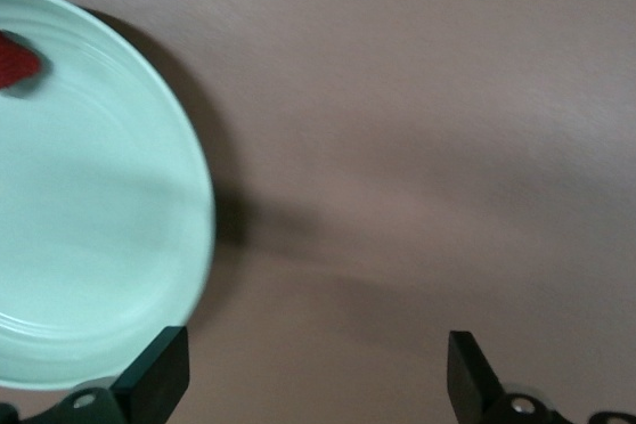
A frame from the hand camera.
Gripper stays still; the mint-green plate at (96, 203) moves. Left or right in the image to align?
right
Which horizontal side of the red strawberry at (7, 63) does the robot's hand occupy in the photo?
right
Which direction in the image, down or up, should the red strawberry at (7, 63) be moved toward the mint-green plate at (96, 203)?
down
